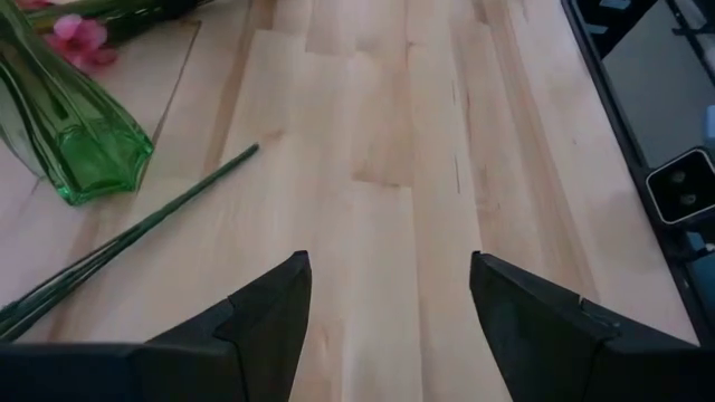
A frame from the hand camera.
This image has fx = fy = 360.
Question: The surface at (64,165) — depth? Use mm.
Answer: roughly 191 mm

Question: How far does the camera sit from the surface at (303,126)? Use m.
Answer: roughly 0.264 m

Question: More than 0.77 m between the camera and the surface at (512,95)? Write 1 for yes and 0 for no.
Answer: 0

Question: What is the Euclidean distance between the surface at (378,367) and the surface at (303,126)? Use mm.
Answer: roughly 169 mm

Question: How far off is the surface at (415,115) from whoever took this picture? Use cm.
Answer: roughly 28.7 cm

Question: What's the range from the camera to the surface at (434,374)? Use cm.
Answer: roughly 19.8 cm

